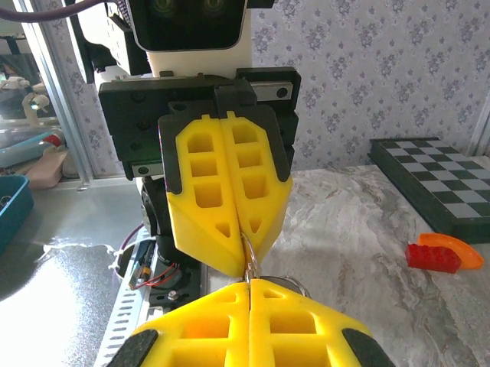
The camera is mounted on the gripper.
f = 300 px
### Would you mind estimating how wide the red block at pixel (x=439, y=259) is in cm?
About 3.4 centimetres, judging by the image.

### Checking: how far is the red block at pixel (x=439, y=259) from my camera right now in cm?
Somewhere near 43.7 centimetres.

